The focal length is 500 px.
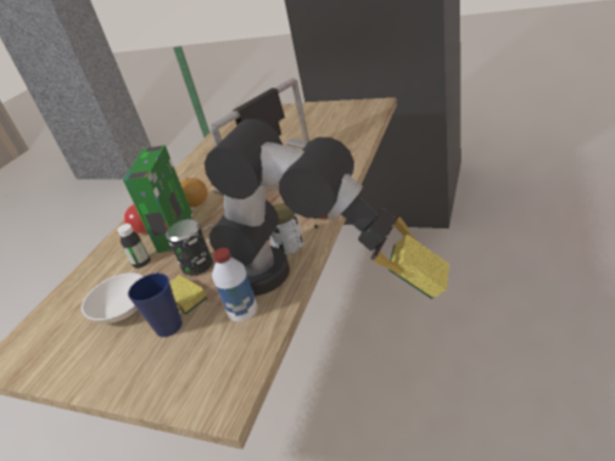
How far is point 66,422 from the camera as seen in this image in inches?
69.24

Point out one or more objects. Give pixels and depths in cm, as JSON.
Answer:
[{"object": "box", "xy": [157, 195], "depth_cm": 113.1}, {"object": "sponge", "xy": [420, 266], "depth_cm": 85.8}, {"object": "can", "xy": [190, 247], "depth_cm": 106.9}, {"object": "bottle", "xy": [233, 286], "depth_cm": 92.1}]

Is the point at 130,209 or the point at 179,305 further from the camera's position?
the point at 130,209

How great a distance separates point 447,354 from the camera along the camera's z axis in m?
1.683

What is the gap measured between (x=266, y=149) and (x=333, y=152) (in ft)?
0.376

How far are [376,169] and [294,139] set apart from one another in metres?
0.681

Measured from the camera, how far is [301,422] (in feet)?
5.178

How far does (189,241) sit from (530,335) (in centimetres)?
123.5

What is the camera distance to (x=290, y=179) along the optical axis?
826 millimetres

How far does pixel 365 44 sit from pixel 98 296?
4.315 feet

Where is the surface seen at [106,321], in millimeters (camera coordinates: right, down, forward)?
(-406, 185, 1004)

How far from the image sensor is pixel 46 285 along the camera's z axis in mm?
2478

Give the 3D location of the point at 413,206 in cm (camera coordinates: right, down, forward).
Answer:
(47.3, -10.9, 221.4)

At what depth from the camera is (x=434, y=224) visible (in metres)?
2.238

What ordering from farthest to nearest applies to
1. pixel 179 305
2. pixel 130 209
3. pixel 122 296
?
pixel 130 209
pixel 122 296
pixel 179 305

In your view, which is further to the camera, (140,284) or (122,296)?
(122,296)

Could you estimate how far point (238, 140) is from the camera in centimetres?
83.9

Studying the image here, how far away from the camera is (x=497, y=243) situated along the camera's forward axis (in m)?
2.090
